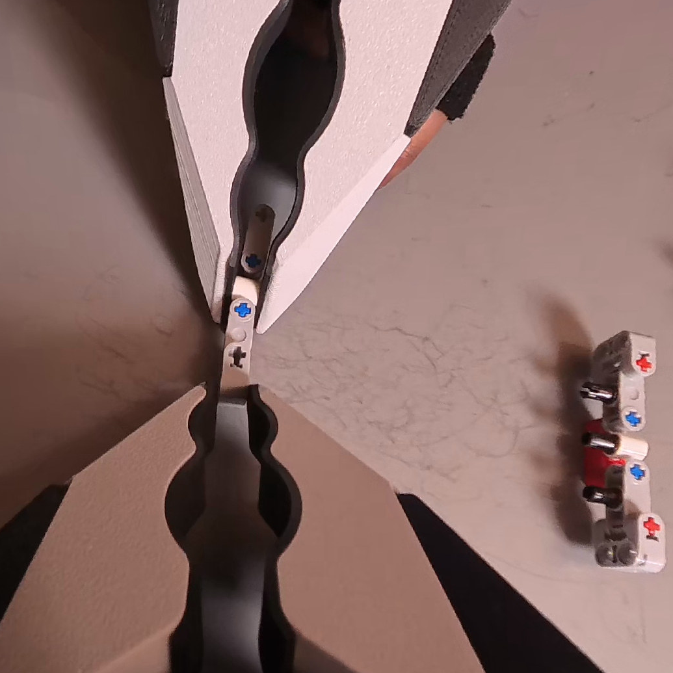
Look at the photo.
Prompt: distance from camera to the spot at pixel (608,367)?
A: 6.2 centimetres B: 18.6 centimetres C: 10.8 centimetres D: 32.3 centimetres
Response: B

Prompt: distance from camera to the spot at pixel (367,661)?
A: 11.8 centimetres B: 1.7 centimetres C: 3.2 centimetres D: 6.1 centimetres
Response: D

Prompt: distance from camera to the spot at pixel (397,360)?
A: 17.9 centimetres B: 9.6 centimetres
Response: A

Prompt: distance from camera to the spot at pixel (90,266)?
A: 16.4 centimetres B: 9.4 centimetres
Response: A

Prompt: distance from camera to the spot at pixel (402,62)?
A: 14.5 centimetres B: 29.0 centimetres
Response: A

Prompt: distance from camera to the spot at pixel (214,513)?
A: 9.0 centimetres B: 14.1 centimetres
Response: B

